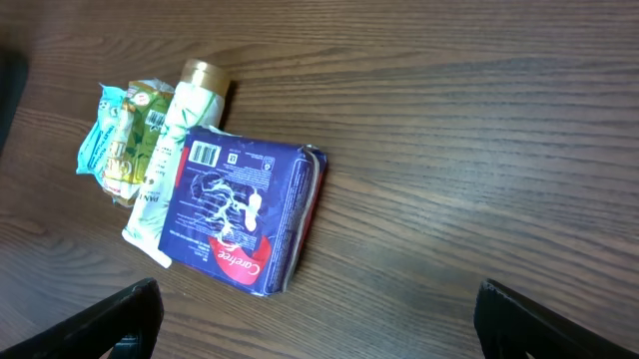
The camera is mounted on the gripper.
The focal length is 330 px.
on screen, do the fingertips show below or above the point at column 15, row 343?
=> The fingertips appear above the point at column 15, row 343 in the image.
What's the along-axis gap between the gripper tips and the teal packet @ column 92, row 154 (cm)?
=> Roughly 29.2 cm.
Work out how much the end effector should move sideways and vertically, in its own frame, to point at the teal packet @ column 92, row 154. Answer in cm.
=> In the gripper's frame, pointing the fingers straight at the teal packet @ column 92, row 154 calls for a shift of 27.3 cm to the left and 6.4 cm down.
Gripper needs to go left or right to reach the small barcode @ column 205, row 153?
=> My answer: left.
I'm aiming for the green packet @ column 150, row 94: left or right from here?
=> Should be left.
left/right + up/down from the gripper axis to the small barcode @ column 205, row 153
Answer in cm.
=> The in-plane displacement from the gripper axis to the small barcode @ column 205, row 153 amounts to 9.8 cm to the left and 2.6 cm down.
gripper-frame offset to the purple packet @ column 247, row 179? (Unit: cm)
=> Go 5.7 cm to the left, 4.0 cm down and 16.6 cm forward.
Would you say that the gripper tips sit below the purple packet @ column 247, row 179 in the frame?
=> Yes.
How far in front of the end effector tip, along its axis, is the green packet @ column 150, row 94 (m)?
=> Looks like 0.267 m.
